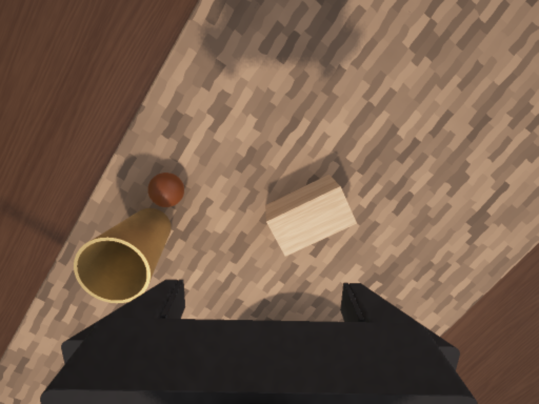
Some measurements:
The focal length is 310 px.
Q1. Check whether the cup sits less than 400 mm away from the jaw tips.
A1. Yes

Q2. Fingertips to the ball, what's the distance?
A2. About 214 mm

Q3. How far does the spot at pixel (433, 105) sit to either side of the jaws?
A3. 191 mm to the right

